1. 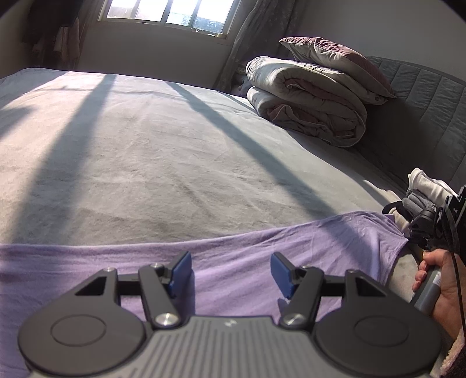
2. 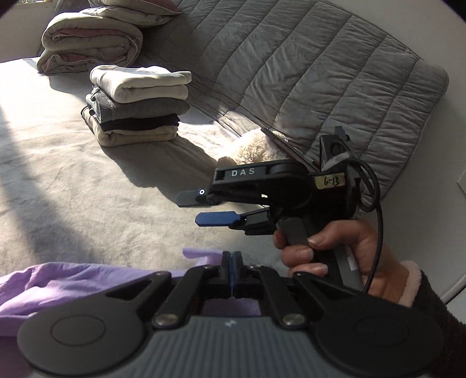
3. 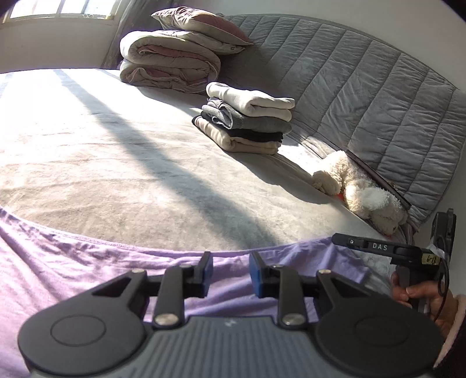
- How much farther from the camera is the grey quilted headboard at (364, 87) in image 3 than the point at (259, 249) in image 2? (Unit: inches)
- 11.8 inches
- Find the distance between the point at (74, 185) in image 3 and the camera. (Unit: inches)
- about 8.6 inches
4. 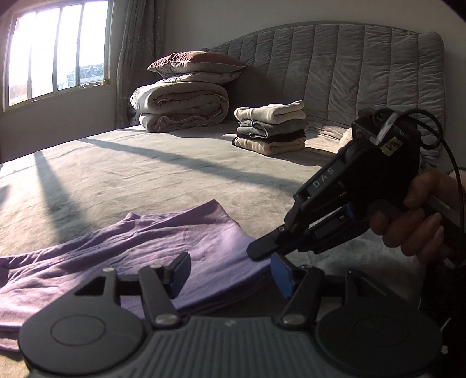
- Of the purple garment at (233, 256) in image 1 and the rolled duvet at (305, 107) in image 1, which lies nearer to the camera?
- the purple garment
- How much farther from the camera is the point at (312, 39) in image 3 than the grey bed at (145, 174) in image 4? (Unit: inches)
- 11.4 inches
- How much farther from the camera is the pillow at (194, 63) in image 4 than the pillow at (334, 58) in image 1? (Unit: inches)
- 12.6 inches
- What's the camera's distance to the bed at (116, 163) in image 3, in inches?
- about 11.5 inches
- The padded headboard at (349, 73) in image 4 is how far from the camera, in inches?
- about 28.8 inches
